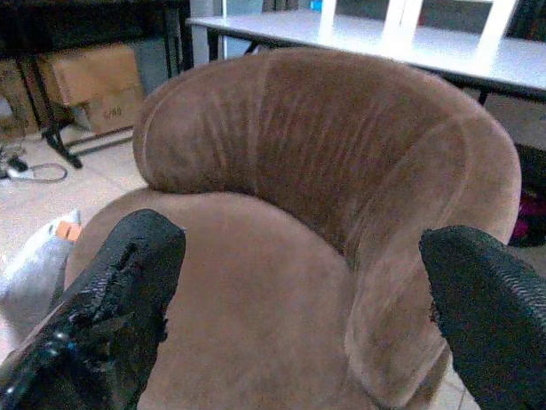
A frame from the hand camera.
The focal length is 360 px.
camera range to pixel (196, 116):
33.6 in.
camera depth of pixel (501, 320):
2.8 in.
straight-line distance pixel (174, 232) to pixel (320, 394):
19.8 in.
